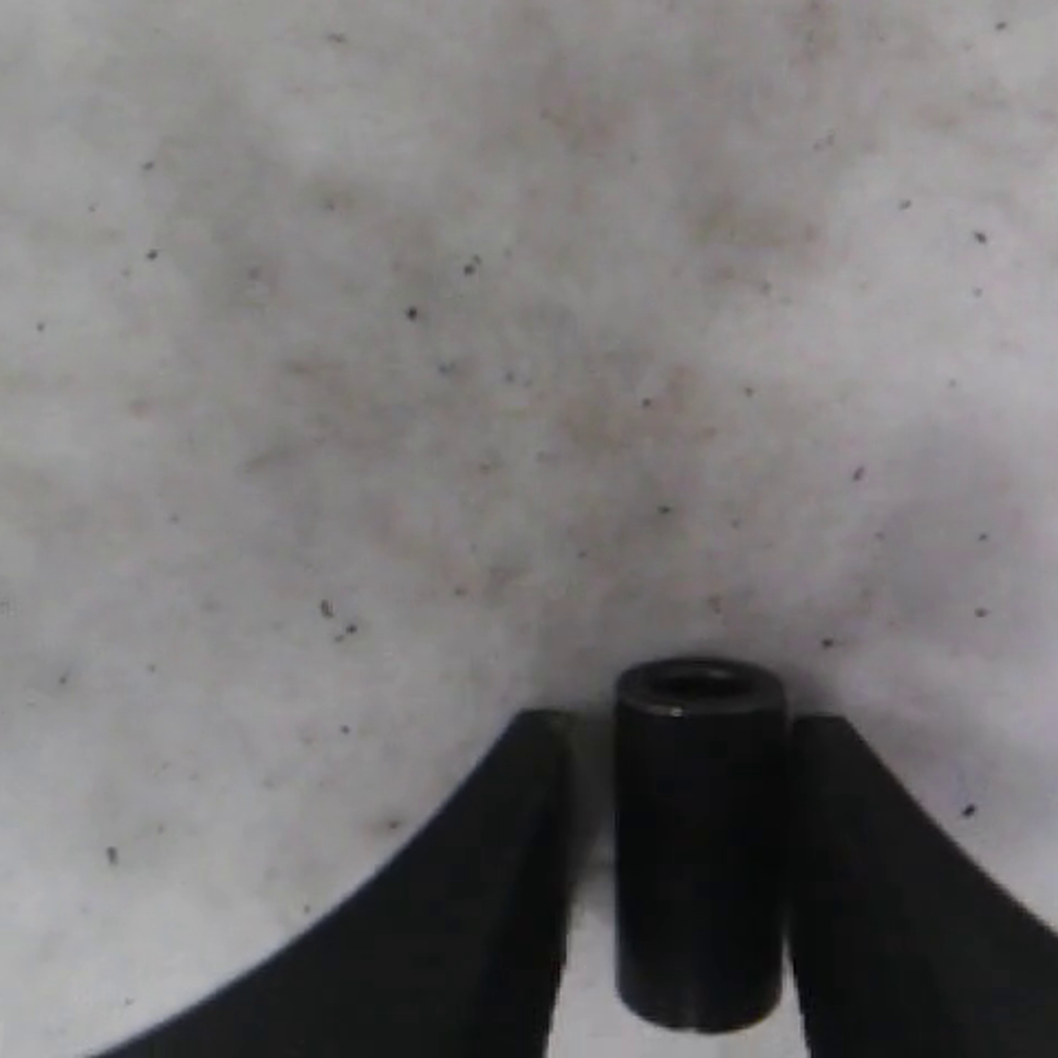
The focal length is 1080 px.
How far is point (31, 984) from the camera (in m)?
0.121
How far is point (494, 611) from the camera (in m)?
0.117
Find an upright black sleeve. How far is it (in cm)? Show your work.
Pixel: (699, 884)
Edges: (616, 845), (783, 845)
Span in pixels = 783 - 616 = 167 px
Actual span ≈ 1.7 cm
Depth = focal length * actual span / span in pixels = 1080 * 1.7 / 167 = 11.0 cm
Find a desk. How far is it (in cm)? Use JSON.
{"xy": [657, 265], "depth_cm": 11.1}
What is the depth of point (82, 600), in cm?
11.4
